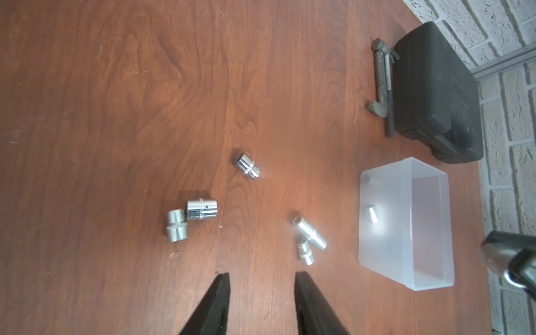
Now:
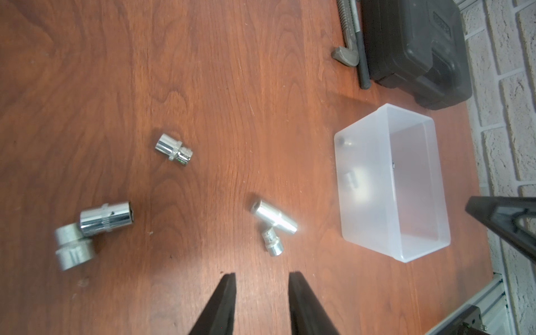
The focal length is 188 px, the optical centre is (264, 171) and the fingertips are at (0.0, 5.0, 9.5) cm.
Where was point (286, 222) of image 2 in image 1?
[318, 238]
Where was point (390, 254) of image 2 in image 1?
[402, 281]
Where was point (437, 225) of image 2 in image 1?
[443, 267]
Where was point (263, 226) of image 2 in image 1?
[299, 238]
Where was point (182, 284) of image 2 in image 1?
[236, 272]
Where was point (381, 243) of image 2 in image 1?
[394, 271]
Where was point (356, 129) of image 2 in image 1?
[381, 171]
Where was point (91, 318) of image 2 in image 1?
[175, 283]
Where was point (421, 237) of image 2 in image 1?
[427, 274]
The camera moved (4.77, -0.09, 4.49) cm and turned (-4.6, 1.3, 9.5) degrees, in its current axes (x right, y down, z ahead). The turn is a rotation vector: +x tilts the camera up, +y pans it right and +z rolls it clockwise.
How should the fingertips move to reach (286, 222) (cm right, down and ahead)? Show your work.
In image 1: (318, 238)
Lens distortion: small
Corrected for the turn = (318, 238) rotated by (4.6, -1.3, -9.5) degrees = (321, 212)
Parallax in x = 321 − 286 = 35 px
Pixels from centre = 321 − 264 = 57 px
Depth = (focal length × move right − pixels from centre × move ahead) ÷ parallax = (188 × 4.77 − 57 × 4.49) ÷ 35 = (896.76 − 255.93) ÷ 35 = 640.83 ÷ 35 = 18.3 cm
Right of the camera ≈ 2.1 cm
Down from the camera ≈ 4.7 cm
Offset = (right, down, depth) − fingertips = (2.1, 4.7, 18.3) − (0.0, 5.0, 9.5) = (2.1, -0.3, 8.8) cm
Between the fingers? no
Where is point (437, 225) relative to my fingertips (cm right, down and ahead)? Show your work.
In image 1: (443, 267)
Lens distortion: small
Corrected for the turn = (443, 267) rotated by (4.6, -1.3, -9.5) degrees = (441, 219)
Parallax in y = 219 − 225 = -6 px, too small to triangulate
Depth by eye ≈ 23.0 cm
Right of the camera ≈ 21.3 cm
Down from the camera ≈ 6.3 cm
Offset = (right, down, depth) − fingertips = (21.3, 6.3, 23.0) − (0.0, 5.0, 9.5) = (21.3, 1.3, 13.5) cm
Between the fingers? no
